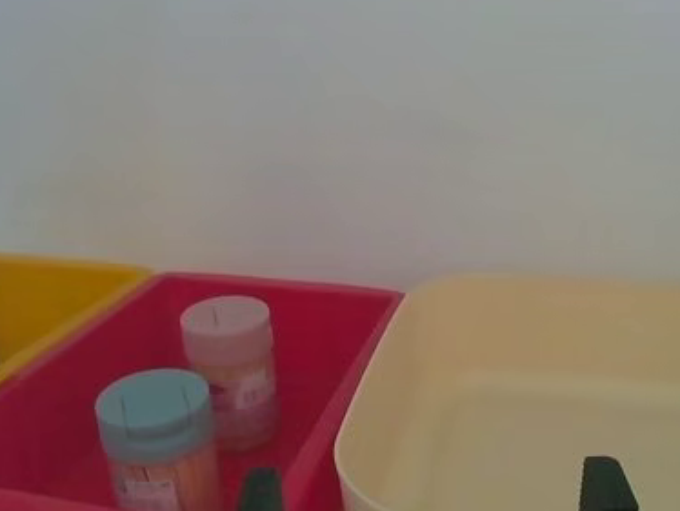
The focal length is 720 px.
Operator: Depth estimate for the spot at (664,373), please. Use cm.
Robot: 40.5
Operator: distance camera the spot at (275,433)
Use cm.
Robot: 41.4
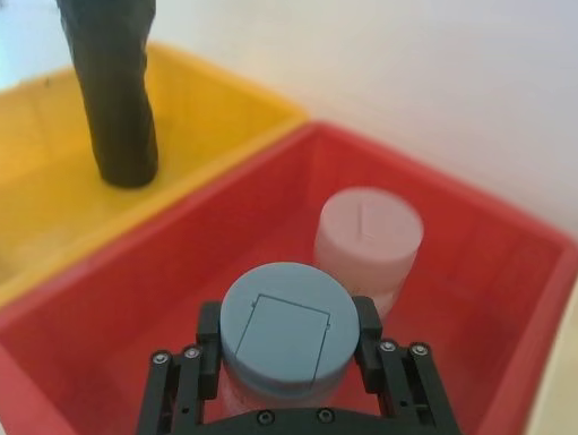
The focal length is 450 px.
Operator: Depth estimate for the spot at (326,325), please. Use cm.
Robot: 15.2
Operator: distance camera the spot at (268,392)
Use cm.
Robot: 14.5
